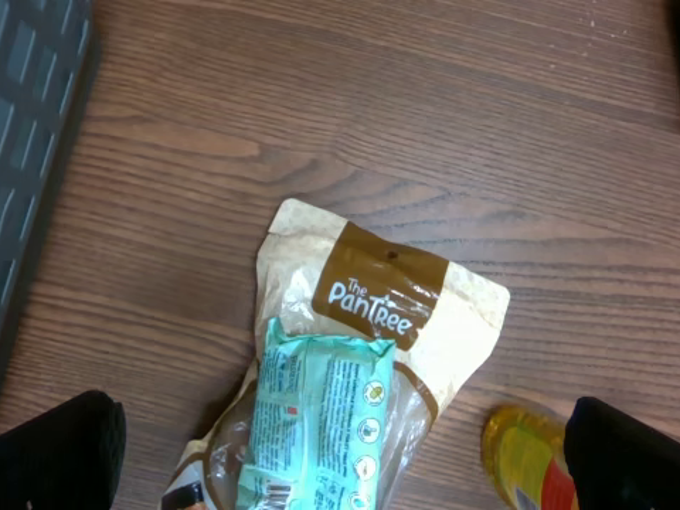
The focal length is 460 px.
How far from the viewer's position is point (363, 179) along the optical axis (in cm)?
31.1

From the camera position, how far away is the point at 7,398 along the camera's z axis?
0.286 metres

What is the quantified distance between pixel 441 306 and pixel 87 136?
0.827ft

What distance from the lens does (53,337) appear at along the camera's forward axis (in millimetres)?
290

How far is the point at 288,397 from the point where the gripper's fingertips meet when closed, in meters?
0.156

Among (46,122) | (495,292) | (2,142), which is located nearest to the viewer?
(2,142)

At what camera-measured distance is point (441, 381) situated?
27.6cm

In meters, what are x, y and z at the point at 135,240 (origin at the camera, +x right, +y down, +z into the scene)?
(-0.133, -0.010, 0.298)

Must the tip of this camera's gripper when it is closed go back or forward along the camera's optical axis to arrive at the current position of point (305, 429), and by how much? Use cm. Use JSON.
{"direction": "forward", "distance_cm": 14.7}

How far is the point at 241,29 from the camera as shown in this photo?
0.312 meters

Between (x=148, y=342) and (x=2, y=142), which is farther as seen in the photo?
(x=148, y=342)

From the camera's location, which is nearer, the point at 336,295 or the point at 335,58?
the point at 336,295

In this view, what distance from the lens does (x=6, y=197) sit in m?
0.223

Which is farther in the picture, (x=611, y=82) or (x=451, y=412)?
(x=611, y=82)

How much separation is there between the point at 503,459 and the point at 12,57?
32.7cm

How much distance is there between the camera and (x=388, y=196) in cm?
31.1

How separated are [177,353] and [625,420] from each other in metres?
0.267

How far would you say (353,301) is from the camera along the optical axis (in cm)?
26.8

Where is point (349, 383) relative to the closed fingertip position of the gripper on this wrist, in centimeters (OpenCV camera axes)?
(0.6, 3.3, 14.4)

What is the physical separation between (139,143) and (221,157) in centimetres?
5.5

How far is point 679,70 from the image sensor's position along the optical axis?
332mm

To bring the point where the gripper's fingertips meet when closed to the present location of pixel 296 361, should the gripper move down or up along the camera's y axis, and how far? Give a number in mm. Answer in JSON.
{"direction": "down", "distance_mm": 23}

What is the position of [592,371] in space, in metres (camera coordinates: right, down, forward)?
(0.173, 0.080, 0.313)

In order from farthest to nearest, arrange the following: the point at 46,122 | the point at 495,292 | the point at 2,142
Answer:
the point at 495,292
the point at 46,122
the point at 2,142

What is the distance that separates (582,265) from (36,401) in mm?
372

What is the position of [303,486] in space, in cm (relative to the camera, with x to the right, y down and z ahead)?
(-2.0, 12.5, 24.7)

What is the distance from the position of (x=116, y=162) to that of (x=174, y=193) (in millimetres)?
43
